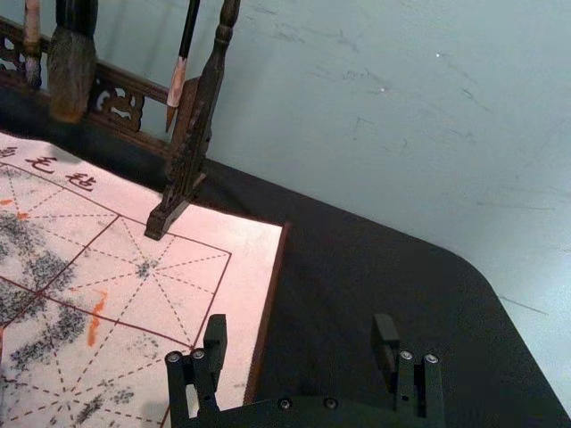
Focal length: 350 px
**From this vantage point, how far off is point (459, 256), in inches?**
I'd say 18.1 in.

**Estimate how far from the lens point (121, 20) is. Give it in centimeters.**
It's 37.6 cm away.

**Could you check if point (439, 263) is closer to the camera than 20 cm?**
No.

